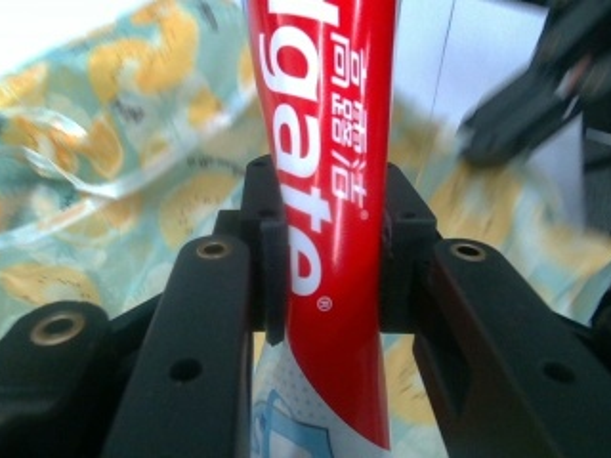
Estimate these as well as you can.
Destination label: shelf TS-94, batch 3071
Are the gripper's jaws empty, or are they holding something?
They are holding a red and white tube between them.
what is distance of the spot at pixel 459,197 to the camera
25.7cm
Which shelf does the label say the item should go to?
The label says it should go to shelf TS-94.
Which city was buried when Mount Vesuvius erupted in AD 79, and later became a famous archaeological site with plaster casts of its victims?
That city was Pompeii.
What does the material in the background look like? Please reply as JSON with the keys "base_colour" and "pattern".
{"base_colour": "pale blue-green", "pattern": "yellow fruit"}
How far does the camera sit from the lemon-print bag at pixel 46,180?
22.1cm
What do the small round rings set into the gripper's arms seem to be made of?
They seem to be made of a brass-coloured metal.
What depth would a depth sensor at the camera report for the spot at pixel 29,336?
6.0cm
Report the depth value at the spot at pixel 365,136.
8.1cm
